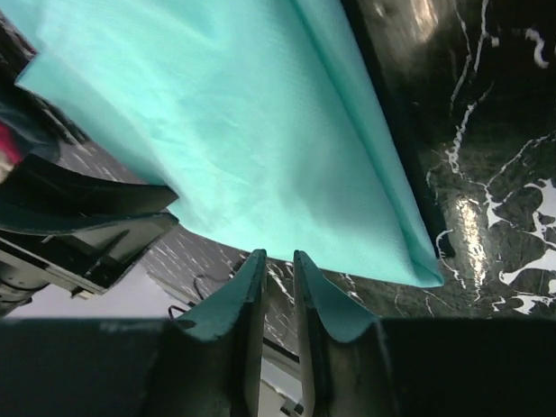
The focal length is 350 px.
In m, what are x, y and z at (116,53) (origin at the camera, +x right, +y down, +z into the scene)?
(-0.087, -0.084, 0.190)

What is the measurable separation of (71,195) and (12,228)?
2.38 inches

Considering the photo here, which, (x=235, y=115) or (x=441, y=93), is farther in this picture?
(x=235, y=115)

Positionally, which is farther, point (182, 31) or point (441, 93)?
point (182, 31)

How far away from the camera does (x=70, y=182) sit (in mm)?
288

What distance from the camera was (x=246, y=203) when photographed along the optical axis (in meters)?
0.222

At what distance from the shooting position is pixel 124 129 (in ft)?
0.817

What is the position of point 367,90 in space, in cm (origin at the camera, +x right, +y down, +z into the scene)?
(2.9, -3.9, 11.5)

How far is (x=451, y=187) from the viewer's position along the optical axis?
126 millimetres

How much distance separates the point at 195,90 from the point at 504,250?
15.0 cm

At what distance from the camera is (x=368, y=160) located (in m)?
0.134

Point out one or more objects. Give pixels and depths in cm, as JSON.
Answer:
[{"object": "turquoise t-shirt", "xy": [252, 125], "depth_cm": 16.2}, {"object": "marbled table", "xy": [505, 135], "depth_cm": 10.1}]

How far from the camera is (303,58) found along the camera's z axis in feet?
0.390

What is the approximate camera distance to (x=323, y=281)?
0.344 ft

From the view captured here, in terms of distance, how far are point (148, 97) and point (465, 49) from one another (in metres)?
0.167

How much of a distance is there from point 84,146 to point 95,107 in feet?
0.562

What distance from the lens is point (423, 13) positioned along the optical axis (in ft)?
0.299

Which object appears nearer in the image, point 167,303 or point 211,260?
point 211,260
